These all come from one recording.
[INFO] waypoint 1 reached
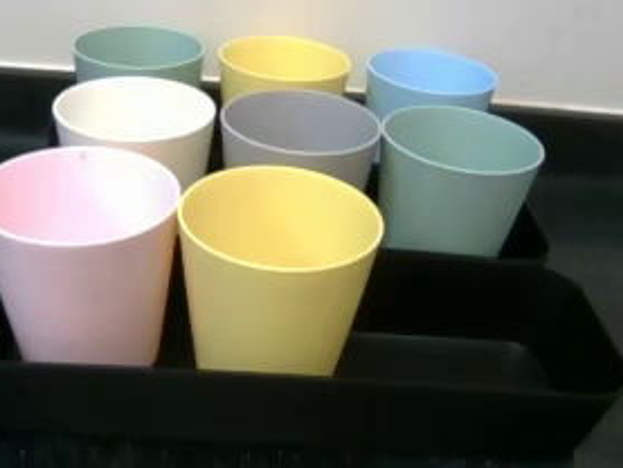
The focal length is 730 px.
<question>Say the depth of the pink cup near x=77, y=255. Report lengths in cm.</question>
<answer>~24.1 cm</answer>
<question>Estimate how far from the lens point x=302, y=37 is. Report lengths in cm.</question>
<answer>~47.3 cm</answer>
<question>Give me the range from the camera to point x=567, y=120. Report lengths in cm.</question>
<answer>~49.8 cm</answer>
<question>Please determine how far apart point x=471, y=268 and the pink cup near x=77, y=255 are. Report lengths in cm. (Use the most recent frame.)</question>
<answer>~17.6 cm</answer>
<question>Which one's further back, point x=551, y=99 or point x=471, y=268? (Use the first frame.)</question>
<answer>point x=551, y=99</answer>
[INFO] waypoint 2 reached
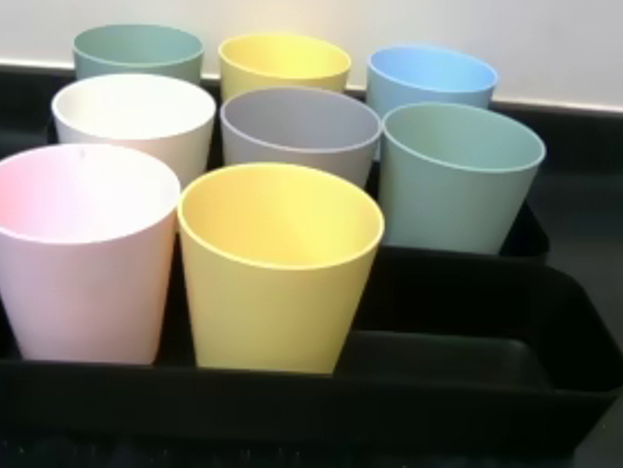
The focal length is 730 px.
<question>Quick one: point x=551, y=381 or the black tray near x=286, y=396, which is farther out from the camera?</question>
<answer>point x=551, y=381</answer>
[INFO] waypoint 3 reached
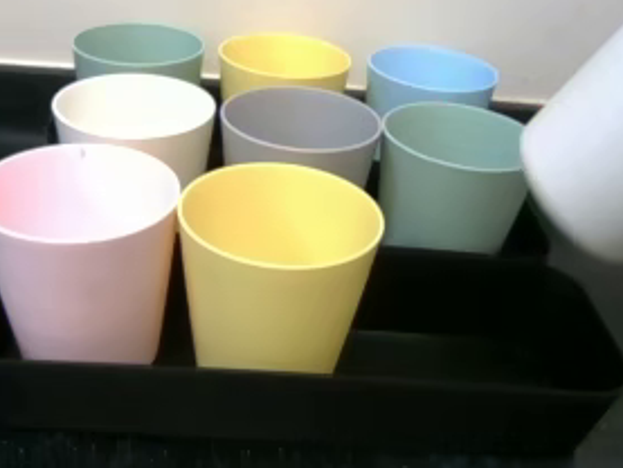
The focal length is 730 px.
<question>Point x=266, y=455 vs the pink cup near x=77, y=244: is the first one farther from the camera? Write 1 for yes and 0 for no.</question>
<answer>1</answer>
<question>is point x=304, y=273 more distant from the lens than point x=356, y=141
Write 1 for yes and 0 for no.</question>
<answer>0</answer>
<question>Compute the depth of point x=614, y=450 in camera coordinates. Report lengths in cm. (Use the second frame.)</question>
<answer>~30.5 cm</answer>
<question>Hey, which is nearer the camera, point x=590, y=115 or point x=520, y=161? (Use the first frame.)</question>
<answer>point x=520, y=161</answer>
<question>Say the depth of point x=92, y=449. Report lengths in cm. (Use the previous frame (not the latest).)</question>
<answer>~27.2 cm</answer>
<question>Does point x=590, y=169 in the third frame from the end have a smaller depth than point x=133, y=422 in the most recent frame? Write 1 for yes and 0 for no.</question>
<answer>0</answer>
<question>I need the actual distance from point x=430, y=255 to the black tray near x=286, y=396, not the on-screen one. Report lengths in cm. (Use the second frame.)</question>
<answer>~10.2 cm</answer>
